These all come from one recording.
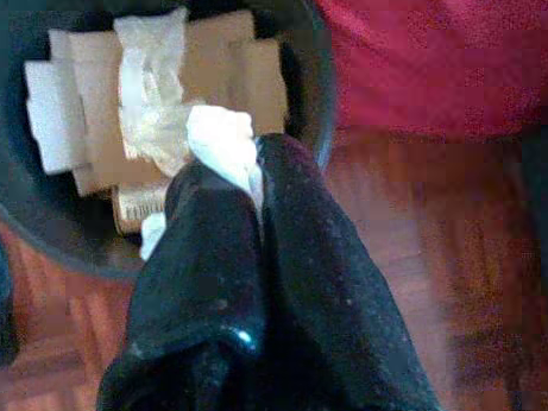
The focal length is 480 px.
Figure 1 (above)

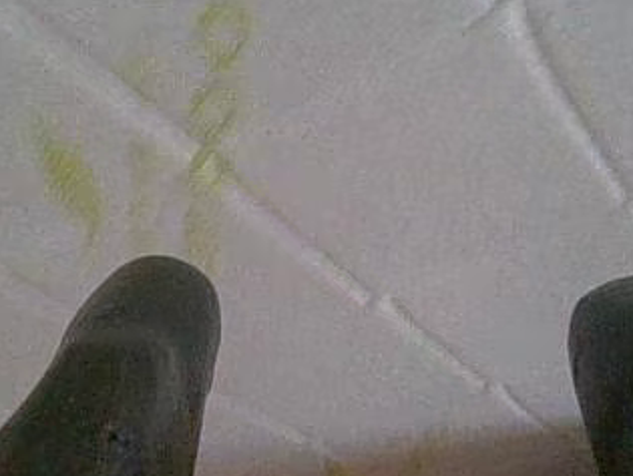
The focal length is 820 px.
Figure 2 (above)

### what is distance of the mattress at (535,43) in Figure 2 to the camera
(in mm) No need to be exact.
around 210 millimetres

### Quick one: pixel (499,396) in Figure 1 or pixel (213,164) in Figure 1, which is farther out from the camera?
pixel (499,396) in Figure 1

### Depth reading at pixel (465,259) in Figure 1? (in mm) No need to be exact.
around 699 millimetres

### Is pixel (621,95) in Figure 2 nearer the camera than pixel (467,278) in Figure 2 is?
yes

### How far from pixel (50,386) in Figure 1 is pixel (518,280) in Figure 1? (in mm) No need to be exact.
around 682 millimetres

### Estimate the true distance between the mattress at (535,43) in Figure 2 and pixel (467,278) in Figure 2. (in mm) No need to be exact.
around 112 millimetres

